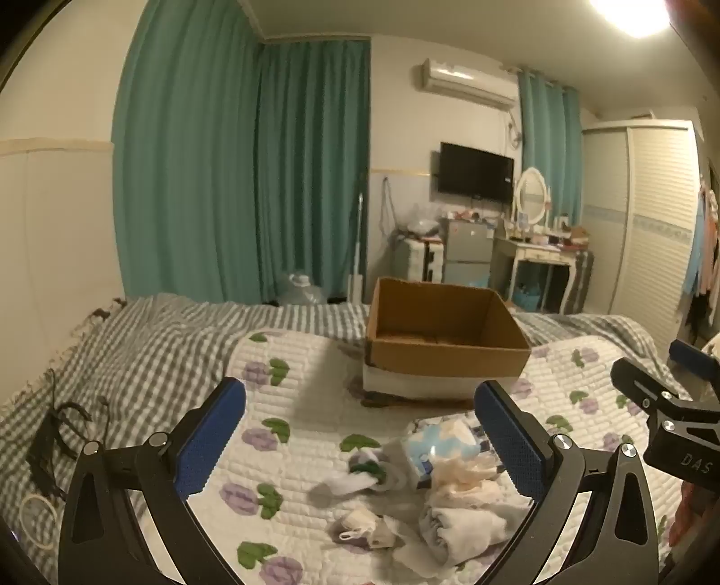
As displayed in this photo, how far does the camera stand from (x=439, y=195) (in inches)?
81.56

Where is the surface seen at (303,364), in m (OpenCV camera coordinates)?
(-0.082, 0.093, 0.406)

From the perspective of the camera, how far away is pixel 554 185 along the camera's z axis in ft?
6.493

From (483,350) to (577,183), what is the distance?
2.938 meters

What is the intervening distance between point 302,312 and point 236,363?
23.5cm

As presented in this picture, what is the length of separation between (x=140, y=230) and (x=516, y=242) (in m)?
2.340

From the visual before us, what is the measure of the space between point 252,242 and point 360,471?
2028mm

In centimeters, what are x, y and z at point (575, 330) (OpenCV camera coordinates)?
(52.3, 6.9, 51.4)

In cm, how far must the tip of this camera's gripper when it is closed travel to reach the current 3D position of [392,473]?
20.7

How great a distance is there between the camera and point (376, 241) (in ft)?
7.228

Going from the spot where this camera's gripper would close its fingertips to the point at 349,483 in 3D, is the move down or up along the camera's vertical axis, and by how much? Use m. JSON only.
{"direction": "down", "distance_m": 0.153}

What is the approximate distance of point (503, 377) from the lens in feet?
1.048

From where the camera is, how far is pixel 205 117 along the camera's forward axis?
3.356ft

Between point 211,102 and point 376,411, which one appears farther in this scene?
point 211,102

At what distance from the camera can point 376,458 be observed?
28.0cm

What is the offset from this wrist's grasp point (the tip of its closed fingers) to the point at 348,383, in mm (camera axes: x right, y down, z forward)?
(-14, 84, 262)

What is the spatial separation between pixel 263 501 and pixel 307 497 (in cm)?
4.9

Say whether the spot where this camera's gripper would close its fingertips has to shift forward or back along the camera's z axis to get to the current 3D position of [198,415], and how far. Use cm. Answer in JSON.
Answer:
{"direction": "back", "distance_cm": 5.5}

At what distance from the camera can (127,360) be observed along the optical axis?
1.054 ft

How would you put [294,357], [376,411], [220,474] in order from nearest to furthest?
[220,474] → [376,411] → [294,357]

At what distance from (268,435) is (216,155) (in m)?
1.514

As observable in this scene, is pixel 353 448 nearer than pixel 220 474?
No

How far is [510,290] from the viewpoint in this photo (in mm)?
1963

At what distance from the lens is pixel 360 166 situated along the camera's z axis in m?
2.056

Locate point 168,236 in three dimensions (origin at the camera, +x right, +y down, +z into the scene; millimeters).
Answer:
(-782, -274, 935)

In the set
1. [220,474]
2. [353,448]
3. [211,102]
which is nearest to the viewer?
[220,474]

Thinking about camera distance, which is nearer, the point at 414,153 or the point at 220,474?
the point at 220,474
